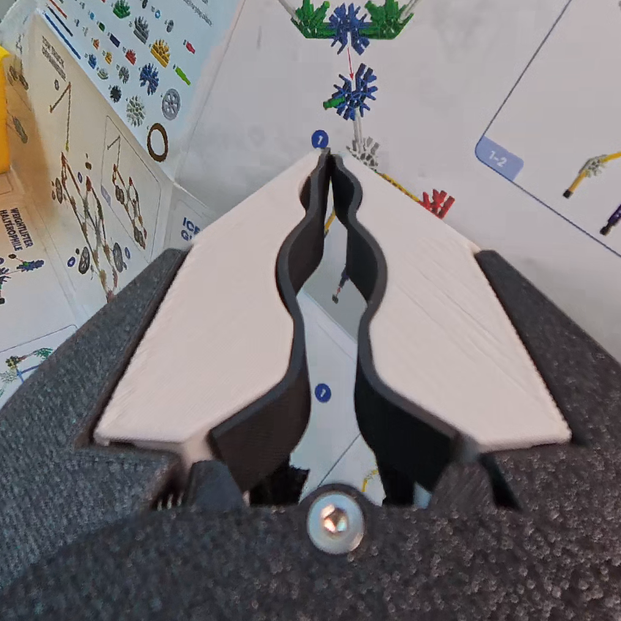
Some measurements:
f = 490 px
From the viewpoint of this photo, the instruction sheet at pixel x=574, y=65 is 4 inches away.
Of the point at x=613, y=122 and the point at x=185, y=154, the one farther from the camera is the point at x=185, y=154.
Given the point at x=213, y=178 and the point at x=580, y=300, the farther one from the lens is the point at x=213, y=178.
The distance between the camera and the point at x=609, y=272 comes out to 5 inches.
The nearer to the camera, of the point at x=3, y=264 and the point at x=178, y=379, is the point at x=178, y=379.
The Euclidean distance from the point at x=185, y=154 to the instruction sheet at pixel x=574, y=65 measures 6 inches.
